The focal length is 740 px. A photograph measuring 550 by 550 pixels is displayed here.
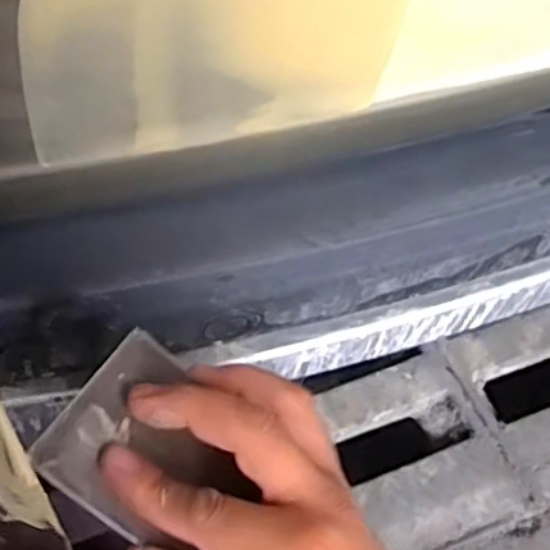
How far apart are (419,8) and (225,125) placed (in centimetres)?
9.2

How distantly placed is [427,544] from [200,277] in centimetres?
68.5

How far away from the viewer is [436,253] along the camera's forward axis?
1.386 ft

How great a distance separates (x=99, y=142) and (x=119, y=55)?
52 millimetres

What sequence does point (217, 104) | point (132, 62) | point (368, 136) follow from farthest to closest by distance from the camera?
point (368, 136) → point (217, 104) → point (132, 62)

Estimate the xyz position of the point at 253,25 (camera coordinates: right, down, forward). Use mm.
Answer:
(-9, -96, 284)

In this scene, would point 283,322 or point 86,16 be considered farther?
point 283,322

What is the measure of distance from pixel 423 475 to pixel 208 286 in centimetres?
68.4

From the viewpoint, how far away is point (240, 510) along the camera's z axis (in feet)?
0.882

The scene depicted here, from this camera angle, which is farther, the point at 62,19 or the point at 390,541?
the point at 390,541

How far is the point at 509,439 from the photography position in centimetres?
101.9

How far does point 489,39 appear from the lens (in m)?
0.339

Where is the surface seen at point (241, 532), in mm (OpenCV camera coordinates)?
(-13, 90, 264)

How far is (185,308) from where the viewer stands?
0.385m

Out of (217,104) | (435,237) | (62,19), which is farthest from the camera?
(435,237)

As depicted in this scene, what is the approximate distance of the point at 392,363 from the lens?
1.064 metres

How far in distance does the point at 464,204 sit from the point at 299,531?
0.715ft

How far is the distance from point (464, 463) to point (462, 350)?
0.532 feet

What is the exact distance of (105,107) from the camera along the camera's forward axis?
0.299 metres

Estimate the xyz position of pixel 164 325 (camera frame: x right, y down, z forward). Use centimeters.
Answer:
(-5.9, 2.6, 39.0)

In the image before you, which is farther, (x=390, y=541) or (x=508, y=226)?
(x=390, y=541)

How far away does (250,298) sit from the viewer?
39.2 centimetres

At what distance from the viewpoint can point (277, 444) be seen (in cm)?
27.8
